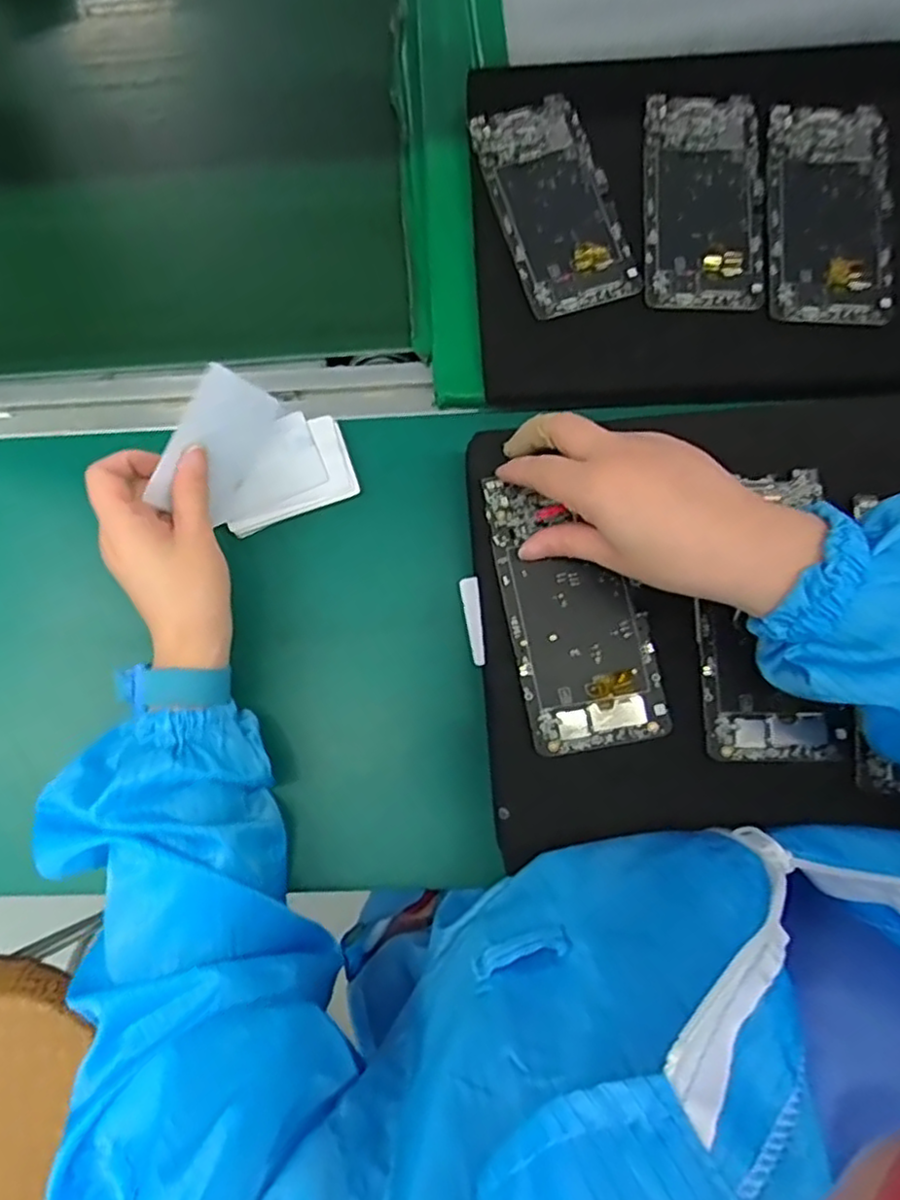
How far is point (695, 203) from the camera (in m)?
0.45
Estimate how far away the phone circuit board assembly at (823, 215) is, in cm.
44.8
